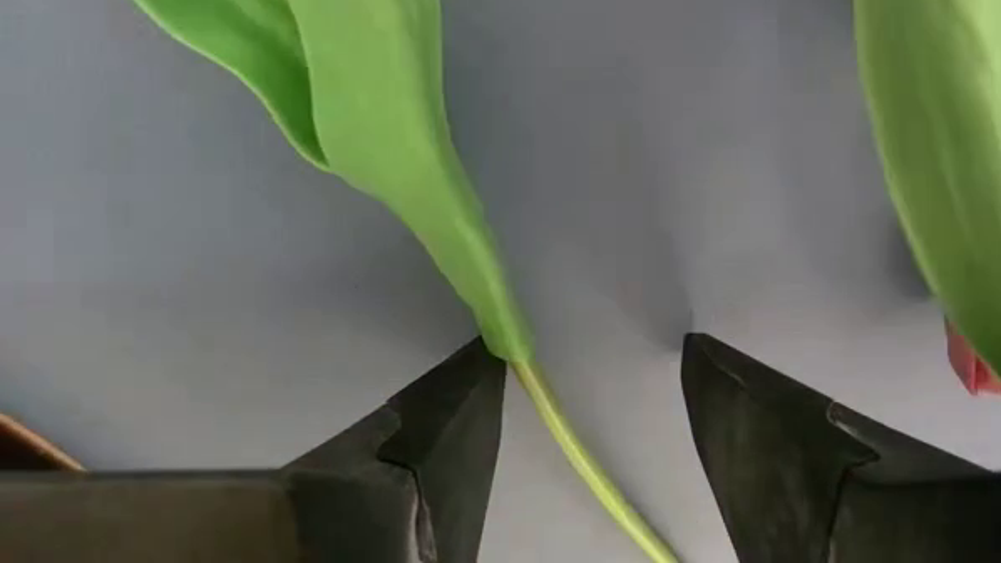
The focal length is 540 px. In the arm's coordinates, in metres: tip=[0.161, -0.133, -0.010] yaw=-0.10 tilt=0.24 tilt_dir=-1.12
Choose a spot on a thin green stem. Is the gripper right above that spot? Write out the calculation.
Thin green stem: at (569, 446)
Going straight down, the gripper lands at: (584, 340)
Gap right in the picture ≈ -0.003 m
Gap up in the picture ≈ -0.028 m
Picture right, in the arm's axes = (cos(yaw), sin(yaw)) = (cos(-0.10), sin(-0.10)) = (0.995, -0.100)
Picture up, in the arm's axes = (-sin(yaw), cos(yaw)) = (0.100, 0.995)
Move = gap right * picture right + gap up * picture up = -0.003 * (0.995, -0.100) + (-0.028) * (0.100, 0.995) = (-0.006, -0.028) m
New position = tip + move = (0.161, -0.133) + (-0.006, -0.028) = (0.155, -0.161) m
Distance to move = sqrt((-0.006)^2 + (-0.028)^2) = 0.029 m
Lined up (within 0.02 m)? 0.029 >= 0.02, so no
